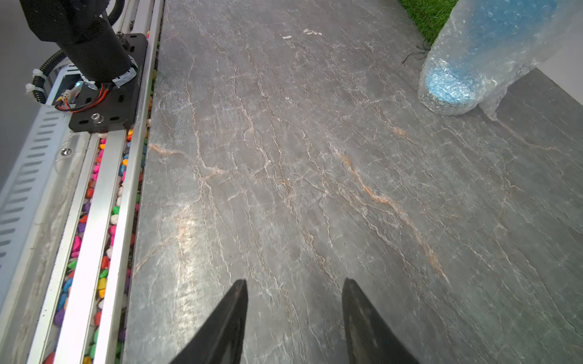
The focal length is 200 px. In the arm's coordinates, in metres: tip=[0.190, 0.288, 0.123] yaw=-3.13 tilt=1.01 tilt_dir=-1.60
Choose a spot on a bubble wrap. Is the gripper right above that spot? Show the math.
Bubble wrap: pixel (496, 37)
Going straight down, the gripper lands at: (285, 301)
Gap right in the picture ≈ 0.219 m
Gap up in the picture ≈ 0.233 m
Picture right, in the arm's axes = (cos(yaw), sin(yaw)) = (cos(-3.13), sin(-3.13)) = (-1.000, -0.012)
Picture up, in the arm's axes = (-sin(yaw), cos(yaw)) = (0.012, -1.000)
Move = gap right × picture right + gap up × picture up = 0.219 × (-1.000, -0.012) + 0.233 × (0.012, -1.000) = (-0.216, -0.236) m
Goal = tip + move = (0.190, 0.288) + (-0.216, -0.236) = (-0.026, 0.052) m
Distance to move = √((-0.216)² + (-0.236)²) = 0.320 m
Lined up (within 0.02 m)? 0.320 ≥ 0.02, so no
